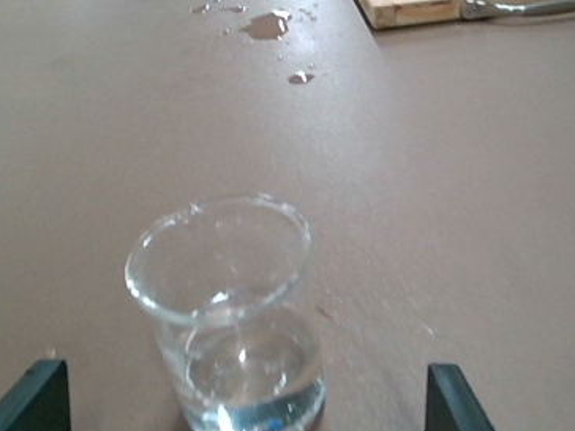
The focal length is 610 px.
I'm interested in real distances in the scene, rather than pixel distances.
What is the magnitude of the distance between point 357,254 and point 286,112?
0.122 meters

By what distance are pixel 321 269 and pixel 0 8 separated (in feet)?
1.612

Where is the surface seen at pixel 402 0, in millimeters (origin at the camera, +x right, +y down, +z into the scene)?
(77, -145, 398)

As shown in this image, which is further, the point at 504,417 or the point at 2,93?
the point at 2,93

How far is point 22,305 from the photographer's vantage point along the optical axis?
0.238 metres

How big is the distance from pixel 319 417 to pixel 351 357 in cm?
2.3

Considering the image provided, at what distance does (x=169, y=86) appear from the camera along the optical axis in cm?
38.0

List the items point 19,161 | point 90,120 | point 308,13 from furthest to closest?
point 308,13 > point 90,120 > point 19,161

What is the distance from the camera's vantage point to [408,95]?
33.1 cm

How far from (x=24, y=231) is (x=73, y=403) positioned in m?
0.105

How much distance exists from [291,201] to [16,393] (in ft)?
0.501

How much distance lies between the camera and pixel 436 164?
0.906 ft

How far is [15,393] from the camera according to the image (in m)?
0.135

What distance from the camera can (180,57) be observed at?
0.413 m

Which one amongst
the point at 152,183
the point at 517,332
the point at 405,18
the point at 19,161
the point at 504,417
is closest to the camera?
the point at 504,417

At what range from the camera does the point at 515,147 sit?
0.913 ft

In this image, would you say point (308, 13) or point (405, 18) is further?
point (308, 13)

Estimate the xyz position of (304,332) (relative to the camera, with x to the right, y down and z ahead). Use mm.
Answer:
(5, 36, 197)

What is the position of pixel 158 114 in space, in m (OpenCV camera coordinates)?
(-0.074, -0.059, 0.349)

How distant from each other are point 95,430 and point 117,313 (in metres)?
0.048

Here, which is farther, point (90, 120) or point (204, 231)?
point (90, 120)

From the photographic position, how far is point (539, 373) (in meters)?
0.185

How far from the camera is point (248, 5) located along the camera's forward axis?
48.4cm
